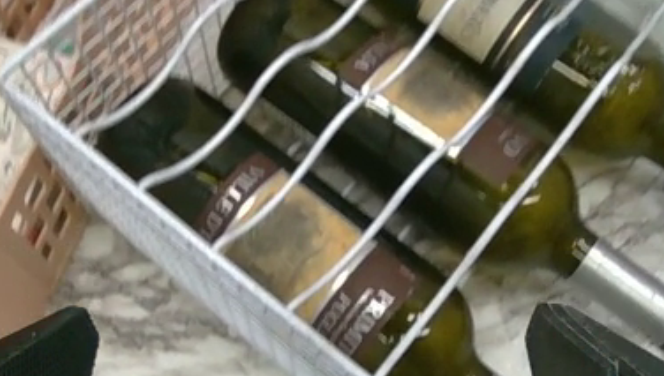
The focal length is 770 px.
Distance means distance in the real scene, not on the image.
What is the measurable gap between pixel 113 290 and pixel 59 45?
6.10 inches

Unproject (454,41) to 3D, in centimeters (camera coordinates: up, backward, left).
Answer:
(8.0, -42.5, -6.8)

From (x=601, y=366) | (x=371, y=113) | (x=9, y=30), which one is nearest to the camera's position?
(x=601, y=366)

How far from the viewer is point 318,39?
14.45 inches

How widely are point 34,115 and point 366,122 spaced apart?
15.8 cm

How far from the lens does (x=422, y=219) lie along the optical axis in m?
0.394

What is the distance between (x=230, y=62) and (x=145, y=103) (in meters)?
0.057

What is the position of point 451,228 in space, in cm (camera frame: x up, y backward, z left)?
(-2.1, -38.5, -6.0)

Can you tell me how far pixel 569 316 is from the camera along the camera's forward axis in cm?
13.2

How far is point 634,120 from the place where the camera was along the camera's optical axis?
15.92 inches

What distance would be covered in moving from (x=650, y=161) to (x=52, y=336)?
37.1 centimetres

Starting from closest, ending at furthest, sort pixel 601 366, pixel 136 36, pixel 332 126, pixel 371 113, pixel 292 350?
1. pixel 601 366
2. pixel 292 350
3. pixel 332 126
4. pixel 136 36
5. pixel 371 113

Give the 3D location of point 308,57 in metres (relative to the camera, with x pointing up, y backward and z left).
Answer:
(0.067, -0.400, 0.012)

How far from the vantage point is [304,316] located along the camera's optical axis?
34.7cm

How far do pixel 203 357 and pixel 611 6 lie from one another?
11.02 inches

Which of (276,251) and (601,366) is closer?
(601,366)

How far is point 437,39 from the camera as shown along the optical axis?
43.3 centimetres

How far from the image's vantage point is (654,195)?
1.490 feet

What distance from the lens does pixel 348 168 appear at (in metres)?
0.403

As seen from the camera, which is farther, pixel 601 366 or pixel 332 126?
pixel 332 126

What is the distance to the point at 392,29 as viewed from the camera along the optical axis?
42.8 centimetres

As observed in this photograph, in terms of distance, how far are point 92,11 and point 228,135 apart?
86mm

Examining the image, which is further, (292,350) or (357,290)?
(357,290)
